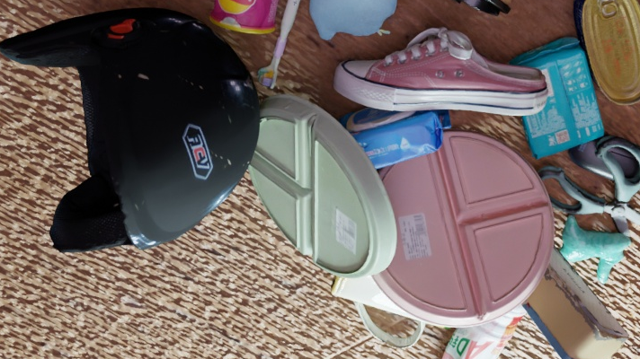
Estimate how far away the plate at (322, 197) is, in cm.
90.3
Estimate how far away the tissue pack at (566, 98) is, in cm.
97.3
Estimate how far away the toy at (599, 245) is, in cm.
104.5
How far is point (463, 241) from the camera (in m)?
0.932
